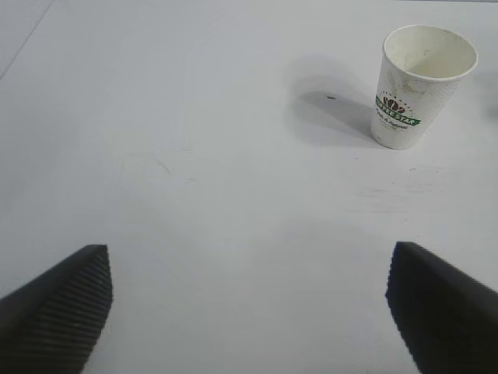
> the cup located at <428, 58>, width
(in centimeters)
8 centimeters
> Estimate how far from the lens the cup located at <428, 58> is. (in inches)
17 inches
